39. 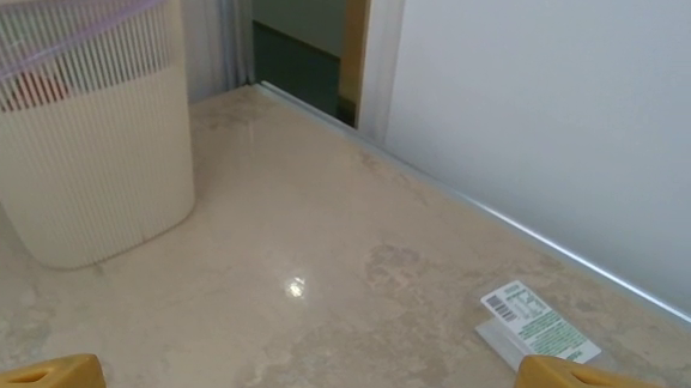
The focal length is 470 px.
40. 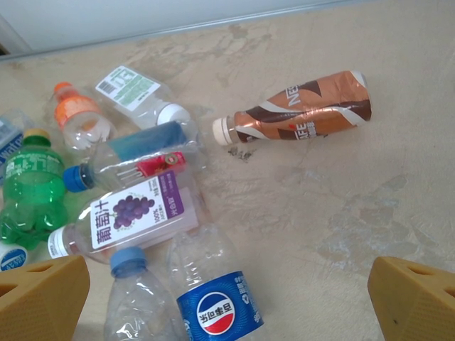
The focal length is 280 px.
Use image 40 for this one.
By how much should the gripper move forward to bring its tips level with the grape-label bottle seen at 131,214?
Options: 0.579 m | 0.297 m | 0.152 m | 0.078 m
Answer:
0.152 m
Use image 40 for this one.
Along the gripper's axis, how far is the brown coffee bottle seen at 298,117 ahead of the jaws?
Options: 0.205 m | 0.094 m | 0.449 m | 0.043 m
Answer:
0.205 m
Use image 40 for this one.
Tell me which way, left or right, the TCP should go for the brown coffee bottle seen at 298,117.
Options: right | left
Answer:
right
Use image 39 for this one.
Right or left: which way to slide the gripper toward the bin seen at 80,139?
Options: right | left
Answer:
left
